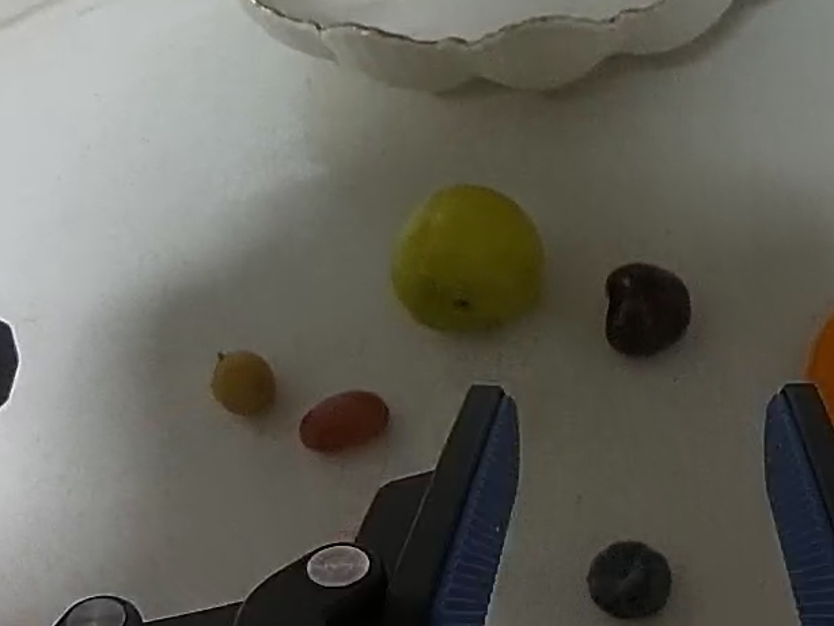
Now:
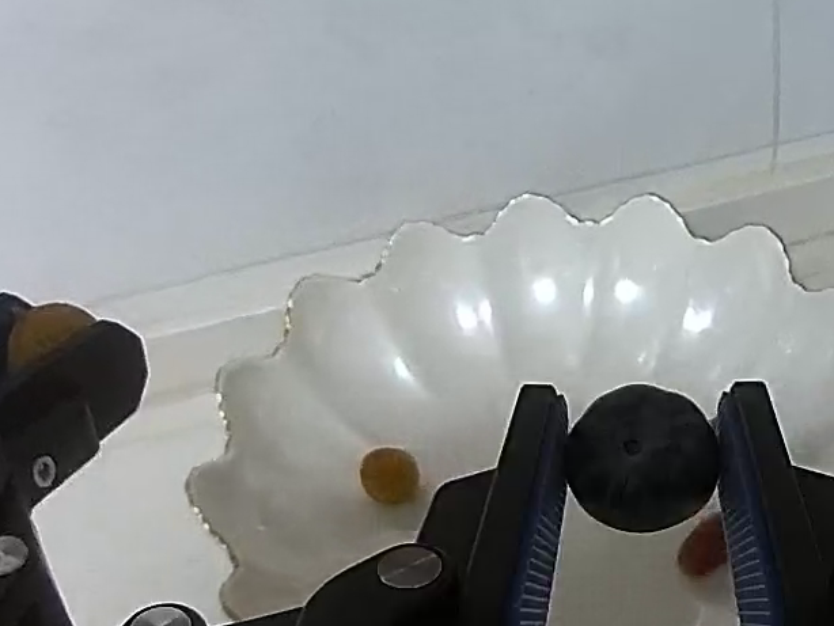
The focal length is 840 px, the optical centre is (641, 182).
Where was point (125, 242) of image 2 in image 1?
out of view
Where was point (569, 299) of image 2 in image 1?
out of view
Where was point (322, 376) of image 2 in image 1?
out of view
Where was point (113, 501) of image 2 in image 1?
[126, 32]
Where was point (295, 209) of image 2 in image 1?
out of view
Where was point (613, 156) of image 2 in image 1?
out of view
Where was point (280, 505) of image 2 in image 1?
out of view
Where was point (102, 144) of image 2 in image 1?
out of view
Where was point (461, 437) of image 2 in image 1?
out of view
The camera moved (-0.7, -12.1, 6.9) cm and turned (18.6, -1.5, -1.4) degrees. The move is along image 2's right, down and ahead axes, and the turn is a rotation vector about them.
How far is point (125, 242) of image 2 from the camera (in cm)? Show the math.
In image 1: out of view, so can't triangulate
Estimated depth ≈ 37.7 cm
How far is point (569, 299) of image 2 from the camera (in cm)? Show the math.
In image 1: out of view, so can't triangulate
Estimated depth ≈ 41.9 cm
